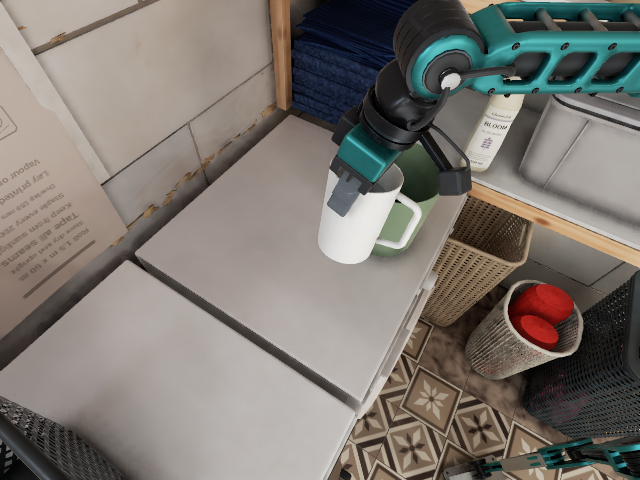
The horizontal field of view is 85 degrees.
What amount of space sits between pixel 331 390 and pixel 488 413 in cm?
104.5

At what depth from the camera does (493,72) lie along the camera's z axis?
0.27m

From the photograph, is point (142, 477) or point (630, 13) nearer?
point (630, 13)

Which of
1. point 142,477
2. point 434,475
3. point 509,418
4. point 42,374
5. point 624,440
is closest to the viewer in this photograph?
point 142,477

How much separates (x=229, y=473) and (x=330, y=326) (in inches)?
11.16

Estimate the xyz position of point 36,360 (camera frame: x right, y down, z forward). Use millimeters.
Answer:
(-499, 212, 613)

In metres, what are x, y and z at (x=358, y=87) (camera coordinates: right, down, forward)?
(0.099, -0.391, 0.894)

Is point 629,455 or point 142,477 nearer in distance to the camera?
point 142,477

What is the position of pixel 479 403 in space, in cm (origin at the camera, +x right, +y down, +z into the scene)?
(63.9, 65.5, 139.7)

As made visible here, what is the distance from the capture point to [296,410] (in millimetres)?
585

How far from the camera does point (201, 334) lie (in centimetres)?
65.2

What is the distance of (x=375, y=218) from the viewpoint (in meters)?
0.47

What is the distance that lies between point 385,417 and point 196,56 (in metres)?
1.34

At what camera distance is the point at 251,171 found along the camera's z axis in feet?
2.96

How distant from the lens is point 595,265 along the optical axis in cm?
135.1

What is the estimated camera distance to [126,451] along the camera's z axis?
54.2 cm

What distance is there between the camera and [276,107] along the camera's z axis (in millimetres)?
1064

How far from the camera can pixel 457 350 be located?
151.7 centimetres

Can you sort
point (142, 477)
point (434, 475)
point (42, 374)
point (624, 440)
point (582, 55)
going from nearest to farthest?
point (582, 55), point (142, 477), point (42, 374), point (624, 440), point (434, 475)

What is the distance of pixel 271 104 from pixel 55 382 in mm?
838

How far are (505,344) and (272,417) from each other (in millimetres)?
954

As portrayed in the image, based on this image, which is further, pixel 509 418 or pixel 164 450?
pixel 509 418

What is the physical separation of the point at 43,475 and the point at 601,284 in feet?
5.75
